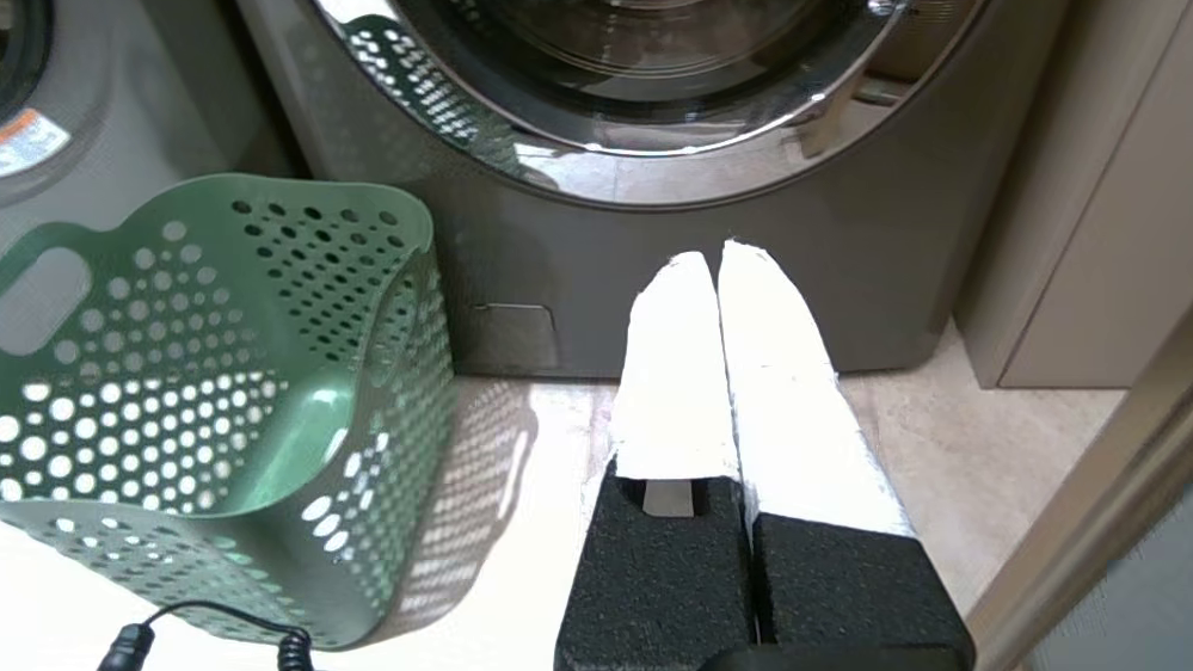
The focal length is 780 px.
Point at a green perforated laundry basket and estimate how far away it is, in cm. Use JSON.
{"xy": [204, 443], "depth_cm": 79.5}
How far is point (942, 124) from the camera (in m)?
0.673
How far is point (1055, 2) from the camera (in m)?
0.606
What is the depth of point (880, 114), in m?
0.651
